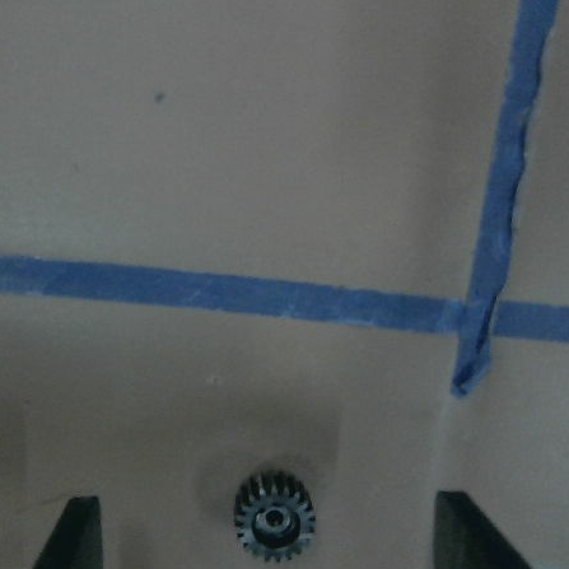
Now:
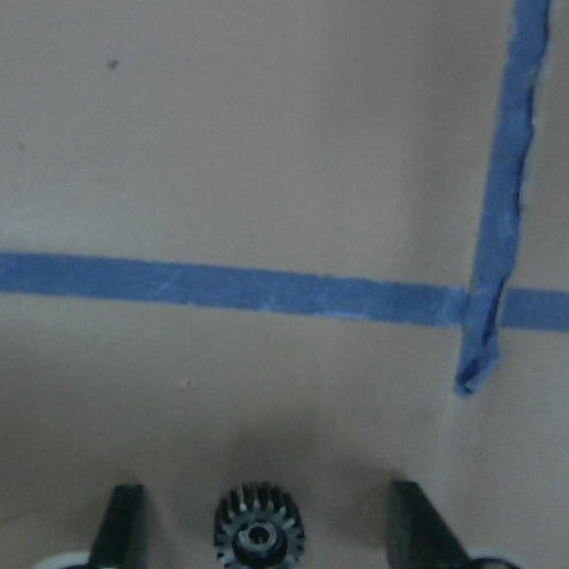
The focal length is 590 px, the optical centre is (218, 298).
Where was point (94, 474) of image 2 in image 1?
[129, 459]
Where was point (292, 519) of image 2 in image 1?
[305, 504]
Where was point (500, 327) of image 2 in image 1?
[493, 336]
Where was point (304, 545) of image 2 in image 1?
[315, 527]
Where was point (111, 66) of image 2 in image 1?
[157, 99]
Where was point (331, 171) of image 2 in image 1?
[346, 195]
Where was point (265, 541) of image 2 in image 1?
[280, 523]
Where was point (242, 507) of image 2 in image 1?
[261, 492]
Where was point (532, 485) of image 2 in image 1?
[519, 478]
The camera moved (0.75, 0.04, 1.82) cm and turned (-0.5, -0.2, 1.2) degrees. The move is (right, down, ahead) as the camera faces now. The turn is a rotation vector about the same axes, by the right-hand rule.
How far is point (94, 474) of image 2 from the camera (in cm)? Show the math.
Match in image 1: (129, 459)
Lens distortion: small
Corrected for the turn = (129, 459) rotated by (0.5, 0.2, -1.2) degrees = (135, 455)
Parallax in x = 135 - 94 = 41 px
Pixels from centre = 135 - 218 = -83 px
Depth = (focal length * move right - pixels from centre * move ahead) / parallax = (590 * 0.75 - (-83) * 1.82) / 41 = (442.5 - (-151.06)) / 41 = 593.56 / 41 = 14.5 cm
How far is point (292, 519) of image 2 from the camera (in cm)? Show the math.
Match in image 1: (305, 504)
Lens distortion: small
Corrected for the turn = (305, 504) rotated by (0.5, 0.2, -1.2) degrees = (311, 496)
Parallax in y = 496 - 519 = -23 px
Pixels from centre = 496 - 298 = 198 px
Depth = (focal length * move down - pixels from centre * move ahead) / parallax = (590 * 0.04 - 198 * 1.82) / (-23) = (23.6 - 360.36) / (-23) = -336.76 / (-23) = 14.6 cm
